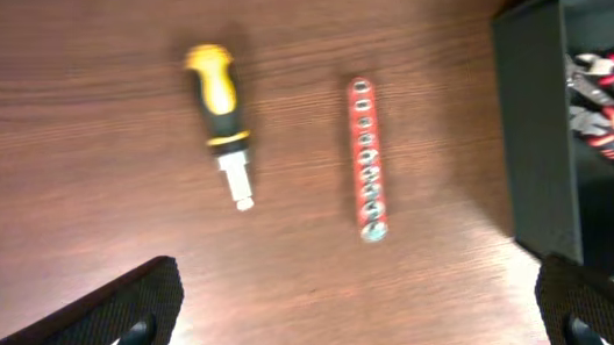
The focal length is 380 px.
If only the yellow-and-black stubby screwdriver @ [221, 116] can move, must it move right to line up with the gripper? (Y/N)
Y
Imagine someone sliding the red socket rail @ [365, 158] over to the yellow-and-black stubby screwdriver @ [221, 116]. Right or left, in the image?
left
